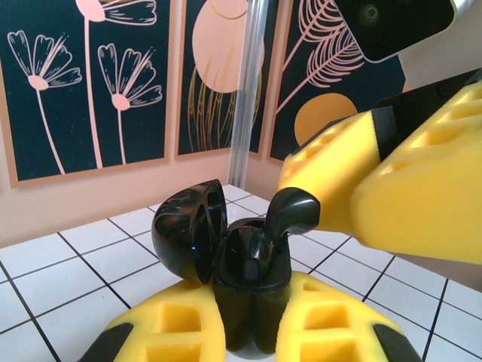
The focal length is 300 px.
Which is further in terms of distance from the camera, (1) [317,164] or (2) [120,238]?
(2) [120,238]

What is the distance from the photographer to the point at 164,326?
0.251 ft

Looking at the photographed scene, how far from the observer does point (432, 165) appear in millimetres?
67

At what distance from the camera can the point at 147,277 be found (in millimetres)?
486

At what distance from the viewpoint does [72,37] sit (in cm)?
50.7

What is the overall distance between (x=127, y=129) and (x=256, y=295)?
2.058 ft

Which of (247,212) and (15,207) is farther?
(247,212)

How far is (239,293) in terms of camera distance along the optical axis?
7.9 centimetres

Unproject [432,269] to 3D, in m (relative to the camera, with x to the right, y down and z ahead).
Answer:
(0.433, 0.194, 0.661)

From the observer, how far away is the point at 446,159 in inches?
2.60

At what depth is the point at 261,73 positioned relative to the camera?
85.0cm

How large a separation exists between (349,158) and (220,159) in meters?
0.795

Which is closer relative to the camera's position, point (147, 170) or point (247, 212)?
point (147, 170)

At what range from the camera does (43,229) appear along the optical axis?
564mm

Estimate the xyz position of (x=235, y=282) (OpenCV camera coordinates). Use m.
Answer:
(-0.001, 0.027, 0.081)

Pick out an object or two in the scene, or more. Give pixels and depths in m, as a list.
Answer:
- black earbud (290,212): 0.096 m
- open case (226,264): 0.086 m

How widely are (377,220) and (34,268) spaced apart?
55.2 centimetres
